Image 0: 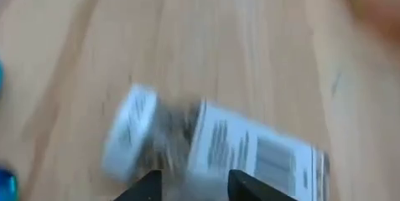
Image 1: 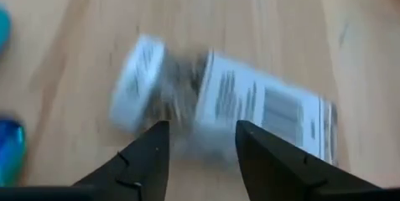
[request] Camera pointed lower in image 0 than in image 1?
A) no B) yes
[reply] A
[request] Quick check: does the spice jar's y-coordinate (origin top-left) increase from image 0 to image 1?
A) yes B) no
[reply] B
